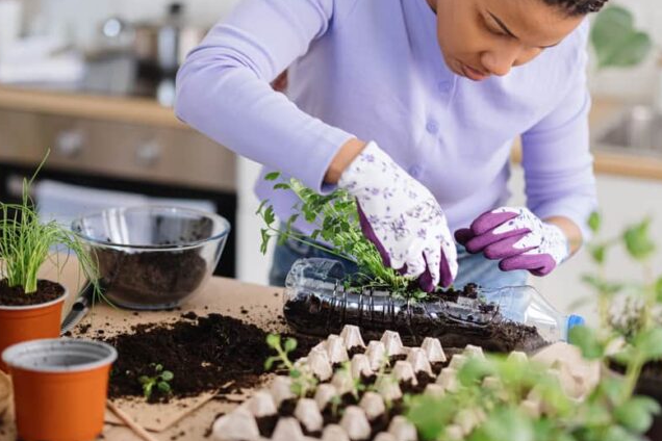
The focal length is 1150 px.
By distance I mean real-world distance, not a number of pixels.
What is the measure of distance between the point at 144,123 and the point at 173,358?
5.04 feet

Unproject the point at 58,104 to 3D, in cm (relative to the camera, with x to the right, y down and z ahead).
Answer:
(-68, -29, 287)

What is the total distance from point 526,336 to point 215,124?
18.5 inches

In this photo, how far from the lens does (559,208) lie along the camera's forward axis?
185 cm

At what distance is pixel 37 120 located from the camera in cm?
291

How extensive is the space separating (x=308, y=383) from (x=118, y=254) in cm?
39

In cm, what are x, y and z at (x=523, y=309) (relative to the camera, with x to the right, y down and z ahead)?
(24, 11, 143)

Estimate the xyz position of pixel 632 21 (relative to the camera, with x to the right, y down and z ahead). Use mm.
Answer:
(699, -462, 2655)

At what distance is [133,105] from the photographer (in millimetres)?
2812

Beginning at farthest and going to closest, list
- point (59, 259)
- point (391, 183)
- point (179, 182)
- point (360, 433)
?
point (179, 182) → point (59, 259) → point (391, 183) → point (360, 433)

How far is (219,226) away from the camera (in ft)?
5.22

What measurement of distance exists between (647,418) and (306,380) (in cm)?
38

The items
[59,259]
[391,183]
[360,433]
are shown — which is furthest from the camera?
[59,259]

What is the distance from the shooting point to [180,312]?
1.52m

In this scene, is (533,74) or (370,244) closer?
(370,244)

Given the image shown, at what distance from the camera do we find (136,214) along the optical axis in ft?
5.29

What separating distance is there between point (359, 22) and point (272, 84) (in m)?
0.23

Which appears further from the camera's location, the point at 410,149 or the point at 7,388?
the point at 410,149

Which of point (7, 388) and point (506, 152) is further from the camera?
point (506, 152)

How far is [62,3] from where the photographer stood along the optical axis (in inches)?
133

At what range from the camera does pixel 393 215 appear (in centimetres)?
139

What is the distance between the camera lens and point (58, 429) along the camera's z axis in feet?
3.77

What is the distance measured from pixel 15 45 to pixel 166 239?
180 centimetres
